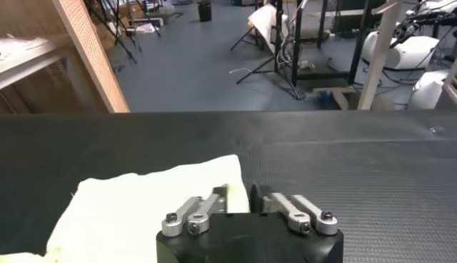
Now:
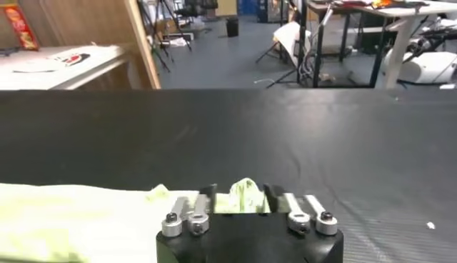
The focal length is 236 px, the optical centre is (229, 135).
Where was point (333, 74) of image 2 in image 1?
[312, 61]
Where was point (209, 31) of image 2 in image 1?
[180, 15]
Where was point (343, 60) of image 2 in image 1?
[321, 45]
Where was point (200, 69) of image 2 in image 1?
[170, 59]
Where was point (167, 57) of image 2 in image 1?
[134, 46]
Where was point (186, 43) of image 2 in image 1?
[155, 29]
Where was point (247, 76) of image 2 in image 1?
[221, 66]
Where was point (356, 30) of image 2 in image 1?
[334, 13]
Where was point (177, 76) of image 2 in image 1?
[144, 68]
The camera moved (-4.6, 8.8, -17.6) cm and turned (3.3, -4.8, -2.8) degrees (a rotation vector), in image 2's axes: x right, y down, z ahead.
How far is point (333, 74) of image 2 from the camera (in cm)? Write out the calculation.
Match in image 1: (312, 61)
Lens distortion: small
Without the rotation = (312, 61) rotated by (-3.3, 4.8, 2.8) degrees = (337, 78)
Parallax in x = 337 - 333 = 4 px, too small to triangulate
Estimated depth ≈ 261.2 cm
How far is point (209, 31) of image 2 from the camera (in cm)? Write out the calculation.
Match in image 1: (180, 15)
Lens distortion: small
Without the rotation = (180, 15) rotated by (-3.3, 4.8, 2.8) degrees = (207, 31)
Parallax in x = 207 - 209 = -2 px, too small to triangulate
Estimated depth ≈ 551.6 cm
